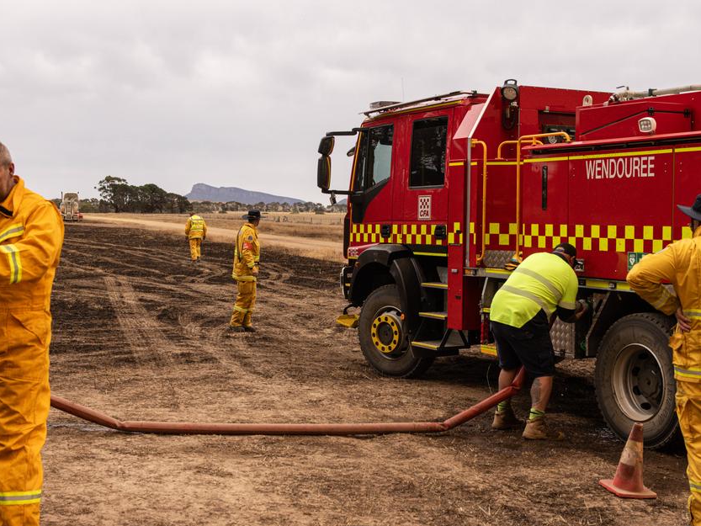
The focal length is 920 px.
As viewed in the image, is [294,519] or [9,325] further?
[294,519]

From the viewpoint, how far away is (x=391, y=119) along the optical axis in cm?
1022

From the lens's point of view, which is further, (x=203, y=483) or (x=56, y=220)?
(x=203, y=483)

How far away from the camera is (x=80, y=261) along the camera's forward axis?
84.9 ft

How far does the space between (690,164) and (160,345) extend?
24.3 feet

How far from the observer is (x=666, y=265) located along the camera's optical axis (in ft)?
16.9

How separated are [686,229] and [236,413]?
399cm

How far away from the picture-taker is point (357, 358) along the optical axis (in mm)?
11325

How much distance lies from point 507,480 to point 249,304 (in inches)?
306

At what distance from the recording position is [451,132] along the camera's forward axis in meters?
9.30

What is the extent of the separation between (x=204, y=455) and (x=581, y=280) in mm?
3309

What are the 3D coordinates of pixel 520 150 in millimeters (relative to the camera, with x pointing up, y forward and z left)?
(1045, 8495, -1576)

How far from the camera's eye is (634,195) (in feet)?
23.3

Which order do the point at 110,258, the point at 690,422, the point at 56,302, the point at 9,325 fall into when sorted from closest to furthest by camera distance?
1. the point at 9,325
2. the point at 690,422
3. the point at 56,302
4. the point at 110,258

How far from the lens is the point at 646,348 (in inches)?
267

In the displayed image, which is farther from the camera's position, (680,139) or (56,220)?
(680,139)

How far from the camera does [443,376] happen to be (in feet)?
33.5

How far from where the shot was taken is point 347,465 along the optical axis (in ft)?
21.0

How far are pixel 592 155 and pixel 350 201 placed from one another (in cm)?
385

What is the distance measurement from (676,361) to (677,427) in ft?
5.35

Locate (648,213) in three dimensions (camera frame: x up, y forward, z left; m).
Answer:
(0.38, 6.97, -2.27)

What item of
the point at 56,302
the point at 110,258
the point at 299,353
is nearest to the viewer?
the point at 299,353

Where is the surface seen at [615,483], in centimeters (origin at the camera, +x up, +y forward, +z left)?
(-140, 585, -169)
